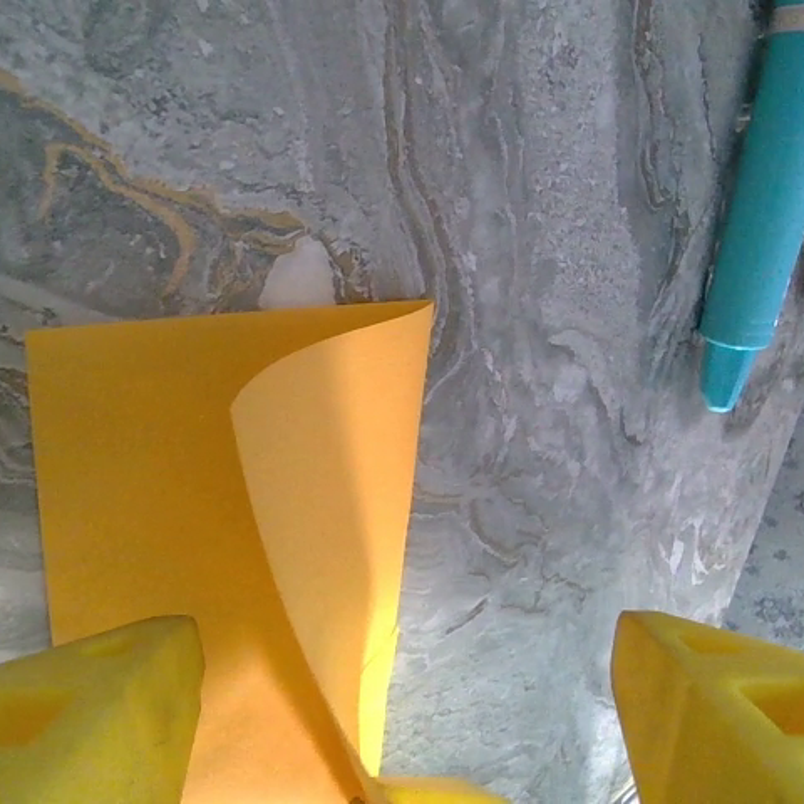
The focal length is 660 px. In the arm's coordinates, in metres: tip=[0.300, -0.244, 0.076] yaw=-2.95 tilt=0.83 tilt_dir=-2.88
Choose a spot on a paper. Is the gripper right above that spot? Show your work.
Paper: pixel (188, 486)
Where the gripper would land: (188, 506)
Error right in the picture ≈ 0.001 m
Error up in the picture ≈ 0.004 m
Picture right, in the arm's axes = (cos(yaw), sin(yaw)) = (cos(-2.95), sin(-2.95)) = (-0.982, -0.190)
Picture up, in the arm's axes = (-sin(yaw), cos(yaw)) = (0.190, -0.982)
Move = error right × picture right + error up × picture up = 0.001 × (-0.982, -0.190) + 0.004 × (0.190, -0.982) = (0.000, -0.004) m
New position = tip + move = (0.300, -0.244) + (0.000, -0.004) = (0.300, -0.248) m
Length of the move = √(0.000² + (-0.004)²) = 0.004 m
Lined up (within 0.02 m)? 0.004 < 0.02, so yes
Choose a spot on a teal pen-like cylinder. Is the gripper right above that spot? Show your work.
Teal pen-like cylinder: pixel (781, 201)
Where the gripper would land: (188, 506)
Error right in the picture ≈ 0.273 m
Error up in the picture ≈ 0.039 m
Picture right, in the arm's axes = (cos(yaw), sin(yaw)) = (cos(-2.95), sin(-2.95)) = (-0.982, -0.190)
Picture up, in the arm's axes = (-sin(yaw), cos(yaw)) = (0.190, -0.982)
Move = error right × picture right + error up × picture up = 0.273 × (-0.982, -0.190) + 0.039 × (0.190, -0.982) = (-0.261, -0.090) m
New position = tip + move = (0.300, -0.244) + (-0.261, -0.090) = (0.039, -0.334) m
Length of the move = √((-0.261)² + (-0.090)²) = 0.276 m
Lined up (within 0.02 m)? 0.276 ≥ 0.02, so no
